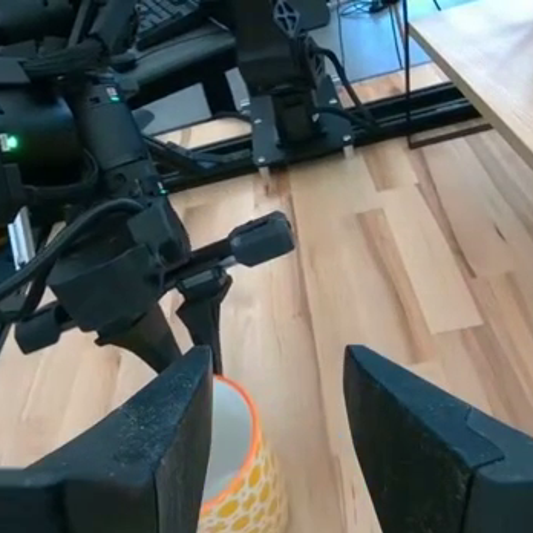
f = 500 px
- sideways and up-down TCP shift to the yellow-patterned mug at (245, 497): Left: 0.6 centimeters, down: 14.0 centimeters.
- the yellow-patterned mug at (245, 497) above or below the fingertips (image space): Below.
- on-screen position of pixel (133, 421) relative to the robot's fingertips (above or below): Below.
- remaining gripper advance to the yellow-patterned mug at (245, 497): 10.4 centimeters.
